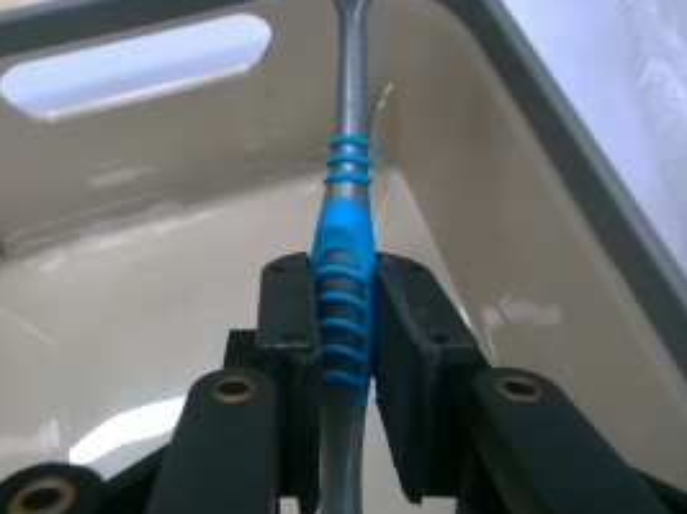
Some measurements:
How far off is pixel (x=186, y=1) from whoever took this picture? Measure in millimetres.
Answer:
157 millimetres.
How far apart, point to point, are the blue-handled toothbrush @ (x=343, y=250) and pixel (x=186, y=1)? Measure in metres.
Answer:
0.108 metres.
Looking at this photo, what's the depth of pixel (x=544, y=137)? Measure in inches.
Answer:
5.6 inches.
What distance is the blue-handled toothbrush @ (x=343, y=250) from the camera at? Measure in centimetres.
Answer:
9.1 centimetres.
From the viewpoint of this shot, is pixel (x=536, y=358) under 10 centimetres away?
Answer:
Nope.
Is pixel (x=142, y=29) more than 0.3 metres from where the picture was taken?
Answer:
Nope.
